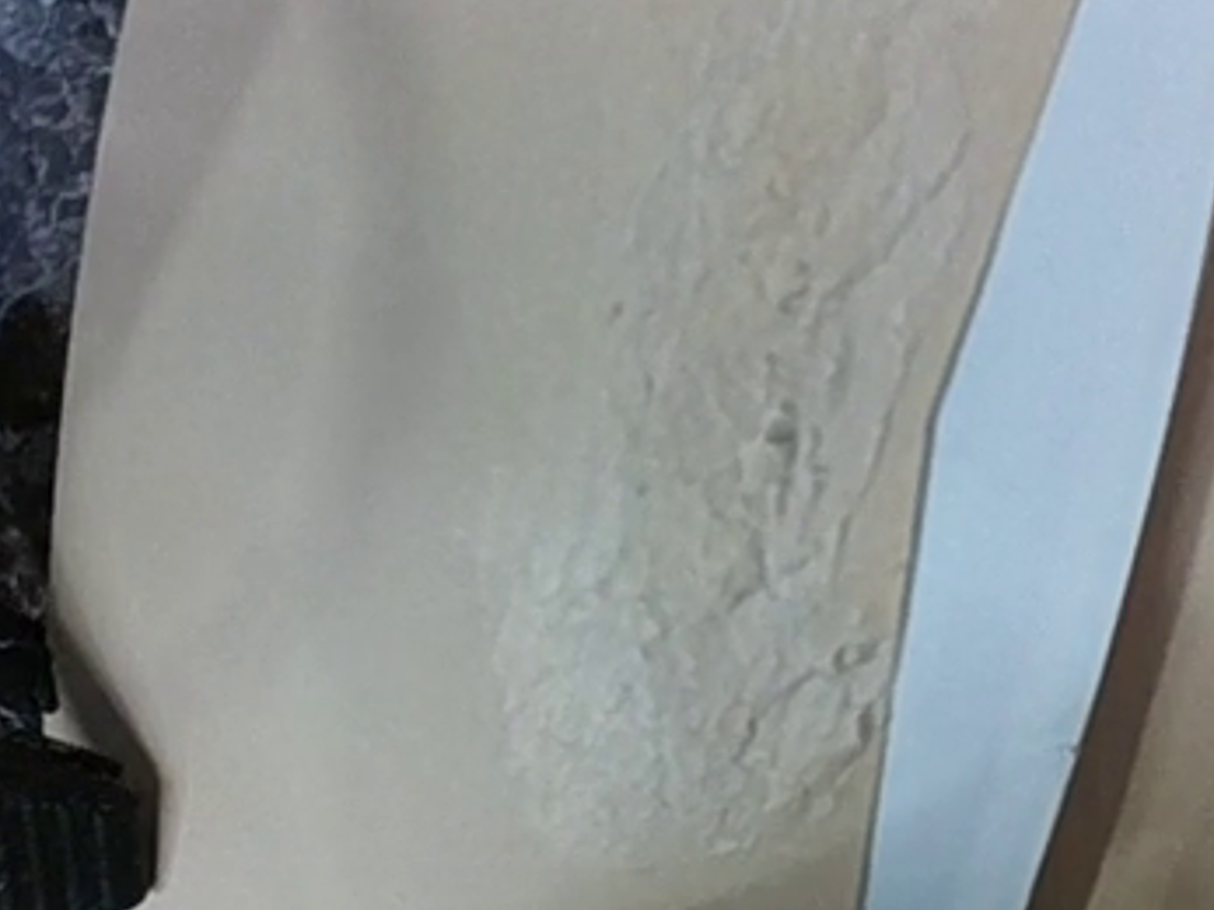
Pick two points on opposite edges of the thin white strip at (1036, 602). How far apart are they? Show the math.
True size: about 1.5 cm
Opposite edges: (913, 572), (1113, 622)
Size in pixels = sqrt((1113 - 913)^2 + (622 - 572)^2) = 206 px
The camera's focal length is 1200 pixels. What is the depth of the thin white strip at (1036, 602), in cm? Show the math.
Depth = focal length * true size / size in pixels = 1200 * 1.5 / 206 = 8.7 cm
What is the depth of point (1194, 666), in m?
0.079
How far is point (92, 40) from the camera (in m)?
0.119
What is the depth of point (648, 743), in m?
0.093
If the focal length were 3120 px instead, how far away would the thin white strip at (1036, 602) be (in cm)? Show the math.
Depth = focal length * true size / size in pixels = 3120 * 1.5 / 206 = 22.7 cm
